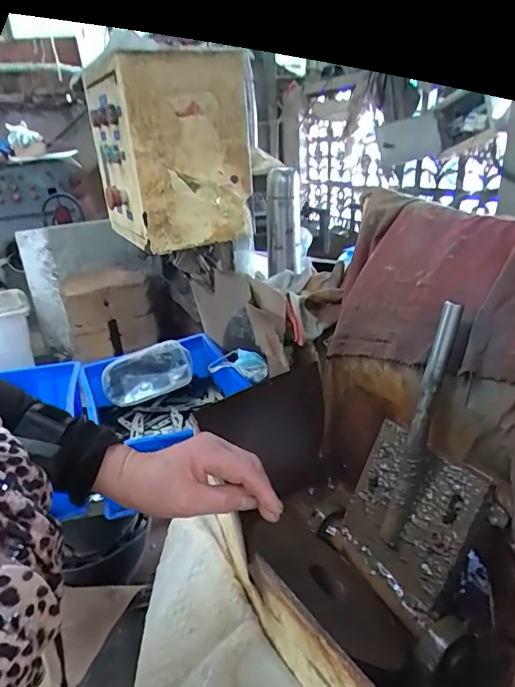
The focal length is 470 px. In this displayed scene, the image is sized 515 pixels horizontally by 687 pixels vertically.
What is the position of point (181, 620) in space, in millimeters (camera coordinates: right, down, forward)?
(-86, 312, 524)

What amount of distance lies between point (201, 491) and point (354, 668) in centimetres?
16.1

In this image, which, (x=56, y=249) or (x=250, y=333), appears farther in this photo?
(x=56, y=249)

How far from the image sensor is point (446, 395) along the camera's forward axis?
0.488m

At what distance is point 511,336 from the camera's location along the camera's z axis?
45.2 cm

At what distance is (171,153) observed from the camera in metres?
0.725

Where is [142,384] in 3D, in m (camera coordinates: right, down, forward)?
(-0.254, 0.090, 1.030)

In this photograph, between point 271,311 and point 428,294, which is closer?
point 428,294

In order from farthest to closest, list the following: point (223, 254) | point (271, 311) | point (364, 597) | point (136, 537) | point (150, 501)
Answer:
1. point (136, 537)
2. point (223, 254)
3. point (271, 311)
4. point (364, 597)
5. point (150, 501)

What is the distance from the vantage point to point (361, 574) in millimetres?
560

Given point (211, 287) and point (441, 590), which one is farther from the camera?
point (211, 287)

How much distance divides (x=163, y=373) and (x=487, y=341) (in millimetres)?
721

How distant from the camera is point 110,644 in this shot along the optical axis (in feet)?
3.850

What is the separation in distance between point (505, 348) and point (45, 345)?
2599 mm

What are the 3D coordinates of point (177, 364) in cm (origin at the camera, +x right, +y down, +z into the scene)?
(-17.9, 4.8, 104.4)

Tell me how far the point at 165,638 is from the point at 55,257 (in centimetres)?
233.6

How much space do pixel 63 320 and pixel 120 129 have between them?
6.646 feet

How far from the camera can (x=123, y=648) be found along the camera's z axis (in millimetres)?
1171

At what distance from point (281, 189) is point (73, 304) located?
1.765 meters

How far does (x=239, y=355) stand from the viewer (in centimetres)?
93.7

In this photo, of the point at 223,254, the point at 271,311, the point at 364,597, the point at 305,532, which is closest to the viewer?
the point at 364,597

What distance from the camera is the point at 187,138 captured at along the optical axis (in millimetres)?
726

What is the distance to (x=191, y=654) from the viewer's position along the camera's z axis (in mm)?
496
